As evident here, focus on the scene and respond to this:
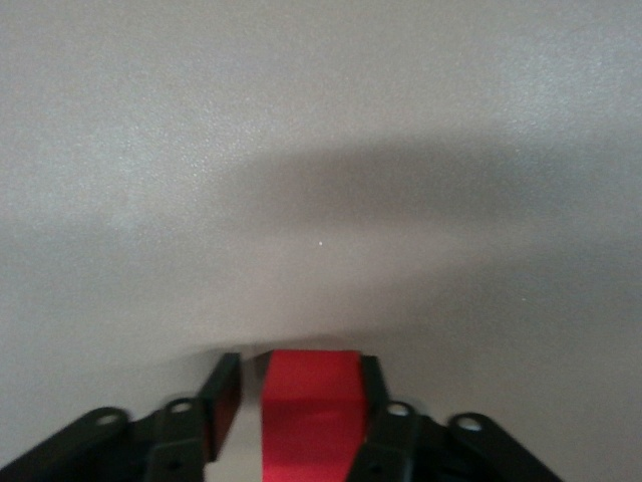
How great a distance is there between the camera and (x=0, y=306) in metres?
0.16

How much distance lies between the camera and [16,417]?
0.541 ft

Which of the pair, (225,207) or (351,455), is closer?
(351,455)

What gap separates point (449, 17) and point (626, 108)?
0.07m

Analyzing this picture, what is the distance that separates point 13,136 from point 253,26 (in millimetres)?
99

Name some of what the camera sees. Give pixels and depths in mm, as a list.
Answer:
- red cube [309,411]: 120 mm

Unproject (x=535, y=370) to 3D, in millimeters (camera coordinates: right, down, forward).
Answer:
(87, 51, 158)

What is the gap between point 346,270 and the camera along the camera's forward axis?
0.15m

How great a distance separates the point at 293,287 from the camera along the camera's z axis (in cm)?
15.3

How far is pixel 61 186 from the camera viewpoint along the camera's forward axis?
0.15 m

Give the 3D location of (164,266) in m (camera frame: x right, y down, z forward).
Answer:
(-0.063, 0.008, 0.153)

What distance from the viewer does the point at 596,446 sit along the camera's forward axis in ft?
0.54

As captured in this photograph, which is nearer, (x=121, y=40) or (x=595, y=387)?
(x=121, y=40)

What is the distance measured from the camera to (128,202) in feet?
0.49

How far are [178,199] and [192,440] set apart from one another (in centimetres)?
8.7

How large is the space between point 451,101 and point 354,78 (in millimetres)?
36

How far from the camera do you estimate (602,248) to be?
149 millimetres
